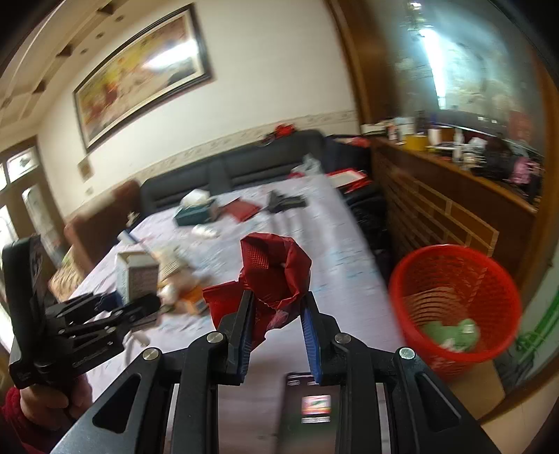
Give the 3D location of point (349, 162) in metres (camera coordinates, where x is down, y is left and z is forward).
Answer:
(-0.521, -0.488, 1.296)

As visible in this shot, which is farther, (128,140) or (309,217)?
(128,140)

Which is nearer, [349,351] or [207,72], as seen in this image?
[349,351]

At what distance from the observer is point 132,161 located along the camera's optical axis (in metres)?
1.85

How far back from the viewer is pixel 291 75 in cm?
140.7

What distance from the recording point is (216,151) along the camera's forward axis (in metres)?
1.81

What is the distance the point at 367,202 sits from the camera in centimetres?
109.2

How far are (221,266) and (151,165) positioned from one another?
2056 millimetres

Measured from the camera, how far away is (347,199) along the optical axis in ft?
3.67

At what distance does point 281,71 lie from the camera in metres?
1.39

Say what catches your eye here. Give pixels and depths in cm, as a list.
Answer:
- basket (454, 296): 27.4 cm
- phone (310, 408): 16.5 cm
- crumpled red bag (276, 272): 11.5 cm

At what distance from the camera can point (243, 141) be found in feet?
5.73

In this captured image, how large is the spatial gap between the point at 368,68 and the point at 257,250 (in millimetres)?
1481

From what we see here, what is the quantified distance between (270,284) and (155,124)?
2276 mm

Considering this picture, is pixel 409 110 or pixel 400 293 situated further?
pixel 409 110

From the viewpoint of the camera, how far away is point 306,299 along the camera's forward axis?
10.7 cm

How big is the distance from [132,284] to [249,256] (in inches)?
4.76

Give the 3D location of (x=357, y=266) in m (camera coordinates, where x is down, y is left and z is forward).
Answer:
(0.041, -0.136, 0.337)
